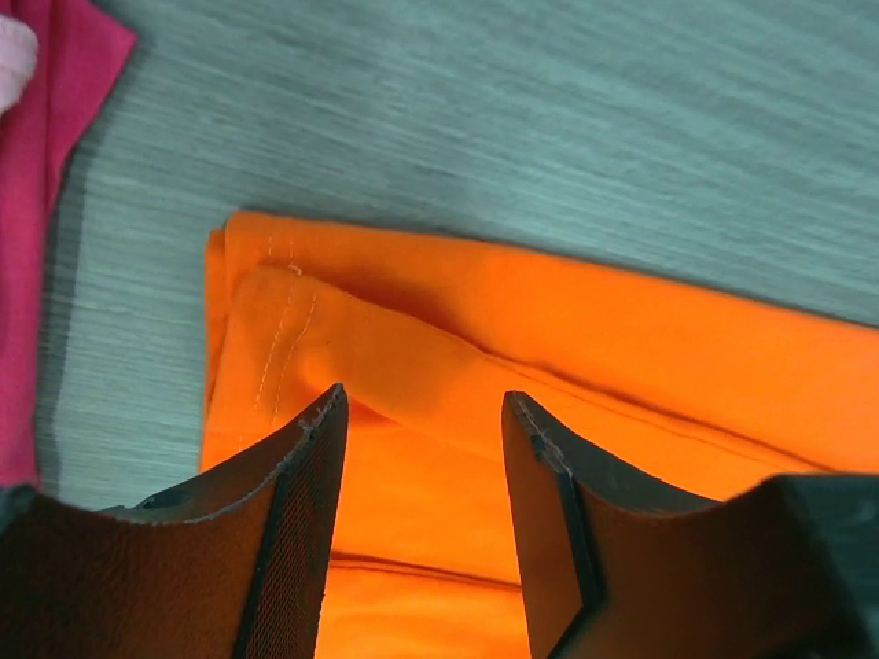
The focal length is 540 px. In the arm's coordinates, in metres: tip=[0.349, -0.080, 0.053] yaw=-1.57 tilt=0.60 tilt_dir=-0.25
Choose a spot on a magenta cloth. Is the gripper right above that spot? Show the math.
Magenta cloth: pixel (87, 47)
Where the gripper would land: (413, 359)
Offset right in the image ≈ -0.083 m
Offset up in the image ≈ 0.091 m
Image right, in the arm's axes = (cos(yaw), sin(yaw)) = (cos(-1.57), sin(-1.57)) = (0.001, -1.000)
Image up, in the arm's axes = (-sin(yaw), cos(yaw)) = (1.000, 0.001)
Move = offset right × image right + offset up × image up = -0.083 × (0.001, -1.000) + 0.091 × (1.000, 0.001) = (0.091, 0.083) m
Goal = tip + move = (0.349, -0.080) + (0.091, 0.083) = (0.440, 0.003) m
Distance to move = √(0.091² + 0.083²) = 0.123 m
Lined up (within 0.02 m)? 0.123 ≥ 0.02, so no
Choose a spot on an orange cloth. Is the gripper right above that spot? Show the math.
Orange cloth: pixel (712, 390)
Where the gripper would land: (413, 359)
Offset right in the image ≈ 0.120 m
Offset up in the image ≈ -0.022 m
Image right, in the arm's axes = (cos(yaw), sin(yaw)) = (cos(-1.57), sin(-1.57)) = (0.001, -1.000)
Image up, in the arm's axes = (-sin(yaw), cos(yaw)) = (1.000, 0.001)
Move = offset right × image right + offset up × image up = 0.120 × (0.001, -1.000) + (-0.022) × (1.000, 0.001) = (-0.022, -0.120) m
Goal = tip + move = (0.349, -0.080) + (-0.022, -0.120) = (0.327, -0.200) m
Distance to move = √((-0.022)² + (-0.120)²) = 0.122 m
Lined up (within 0.02 m)? 0.122 ≥ 0.02, so no
